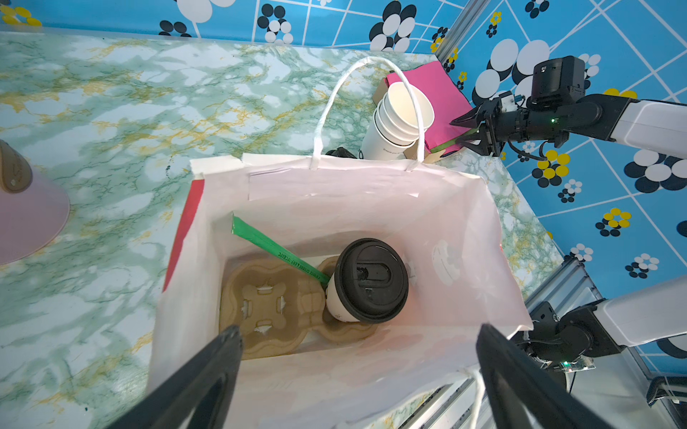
Prompt: If the camera image were accidentally flipped horizontally once, which side of the gripper would the green straw at <242, 230> be on, left or right?
Response: right

Prompt: Judging sizes from this photo as if everything were the same distance away, would you underestimate or overestimate the size of the green straw at <242, 230> relative to the brown cup carrier at <273, 301>?
Response: overestimate

